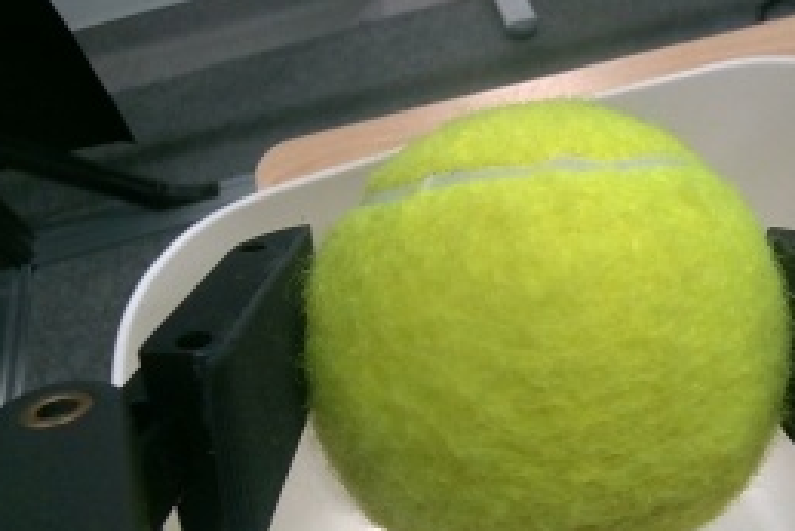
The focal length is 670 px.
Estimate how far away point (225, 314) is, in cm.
8.2
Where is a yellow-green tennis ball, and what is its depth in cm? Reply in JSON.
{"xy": [550, 326], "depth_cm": 7.8}
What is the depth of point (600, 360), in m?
0.078
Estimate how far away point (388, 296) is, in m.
0.084
